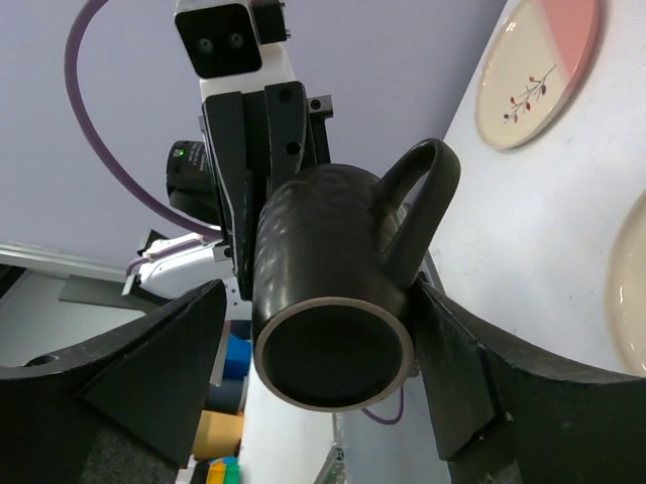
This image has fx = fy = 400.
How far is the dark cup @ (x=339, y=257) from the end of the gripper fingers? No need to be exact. The gap is 3 cm.
